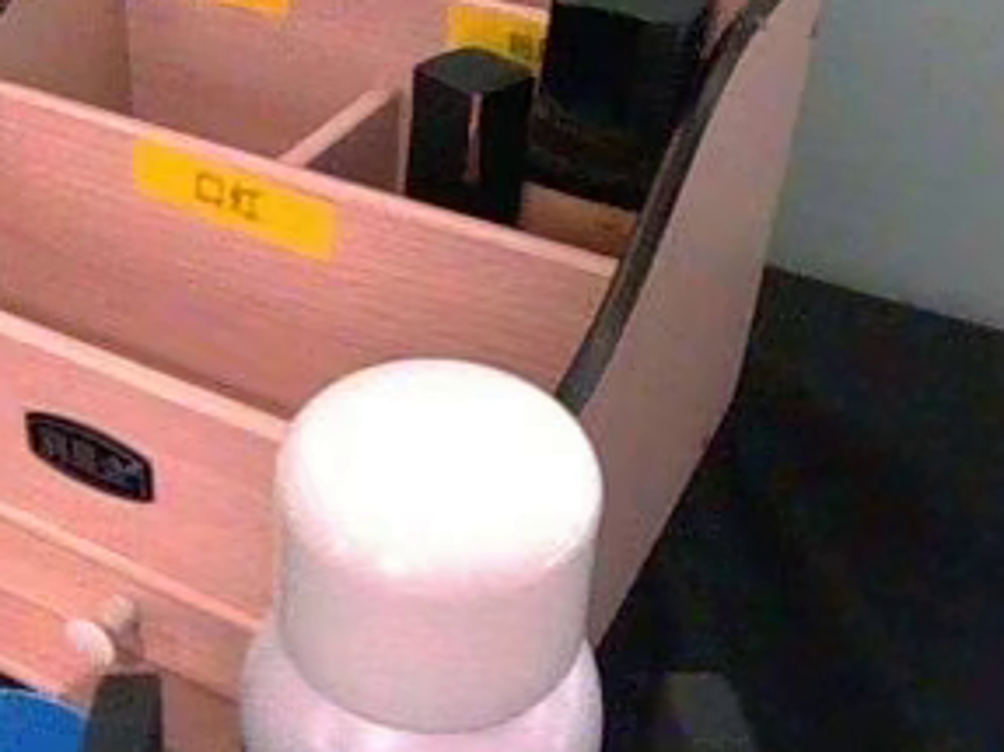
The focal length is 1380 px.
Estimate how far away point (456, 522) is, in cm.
14.9
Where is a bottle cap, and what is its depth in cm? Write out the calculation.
Location: (439, 480)
Edges: (439, 362), (439, 729)
Apparent size = 729 - 362 = 367 px
Actual size ≈ 4.1 cm
Distance = focal length · actual size / apparent size = 1380 · 4.1 / 367 = 15.4 cm
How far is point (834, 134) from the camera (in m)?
0.436
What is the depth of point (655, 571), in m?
0.331
